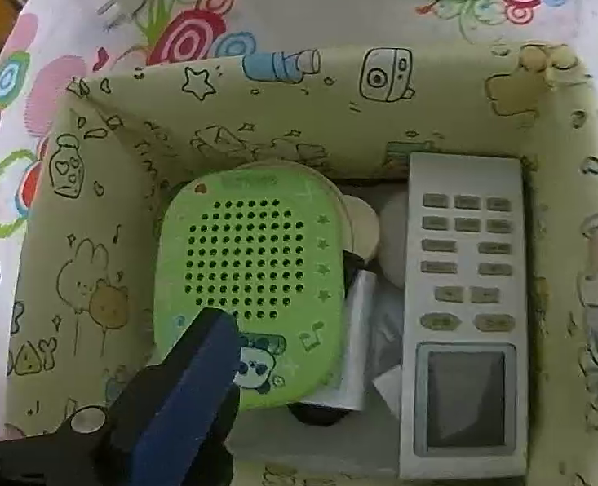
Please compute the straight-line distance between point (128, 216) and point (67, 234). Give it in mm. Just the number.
40
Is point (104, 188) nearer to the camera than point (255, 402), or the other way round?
point (255, 402)
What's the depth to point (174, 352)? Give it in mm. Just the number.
105
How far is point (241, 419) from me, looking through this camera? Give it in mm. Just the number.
224
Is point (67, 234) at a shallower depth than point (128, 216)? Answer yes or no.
yes
